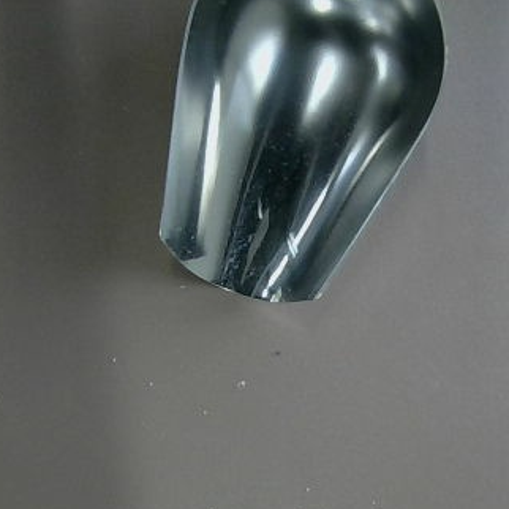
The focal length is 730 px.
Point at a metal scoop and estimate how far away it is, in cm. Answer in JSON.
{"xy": [312, 62], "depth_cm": 28.5}
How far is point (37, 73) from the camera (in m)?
0.298
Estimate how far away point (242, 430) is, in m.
0.325
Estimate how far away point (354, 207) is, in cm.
29.7
